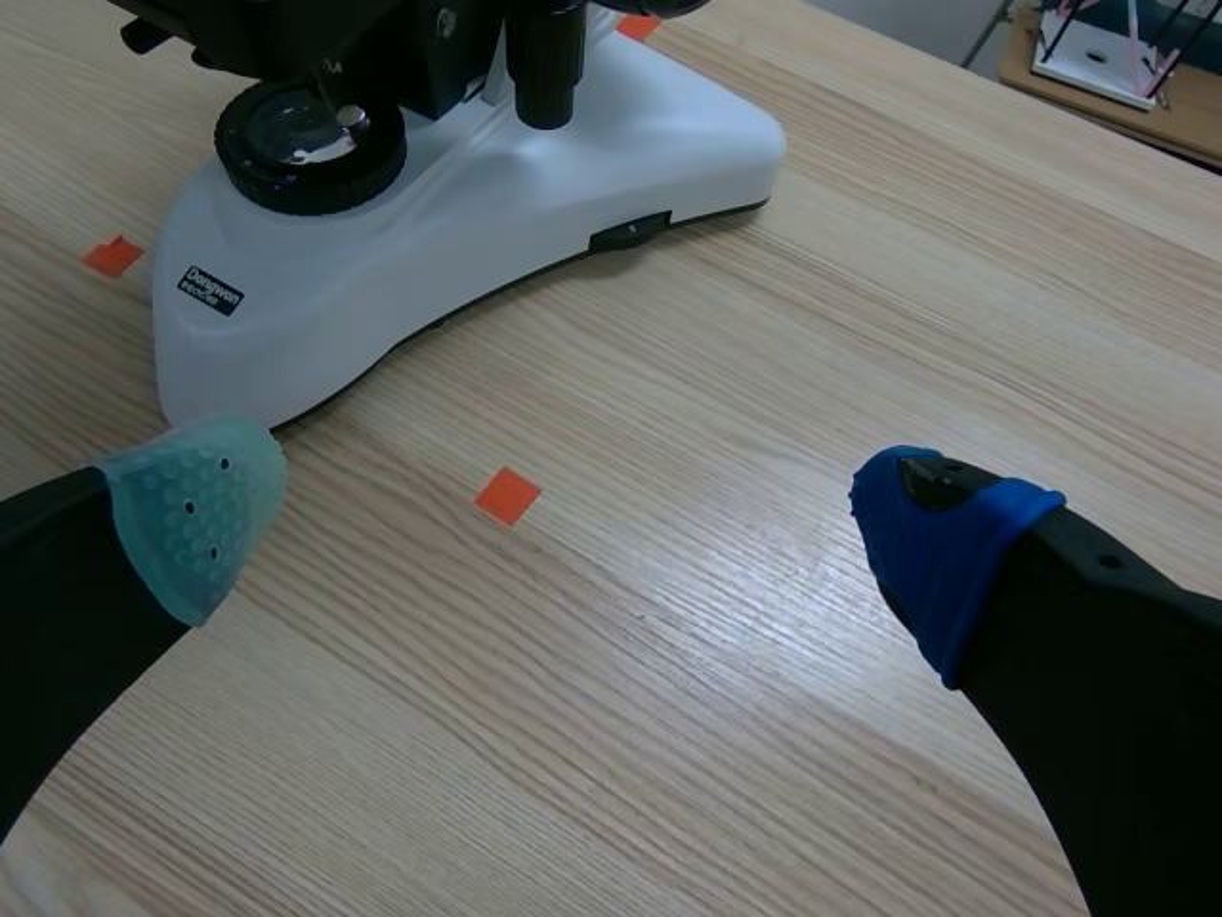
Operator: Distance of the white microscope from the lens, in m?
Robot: 0.271 m.
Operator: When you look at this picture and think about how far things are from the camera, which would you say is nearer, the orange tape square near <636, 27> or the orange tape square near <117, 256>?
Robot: The orange tape square near <117, 256>.
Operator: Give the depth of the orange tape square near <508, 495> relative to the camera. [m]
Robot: 0.299 m.
